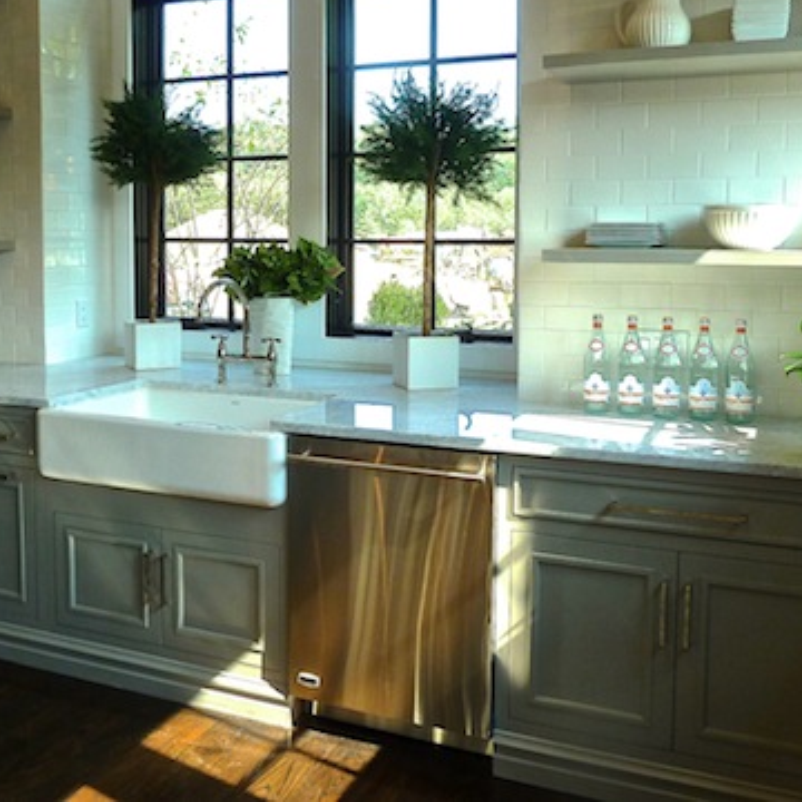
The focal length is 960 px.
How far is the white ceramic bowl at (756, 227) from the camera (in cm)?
266.0
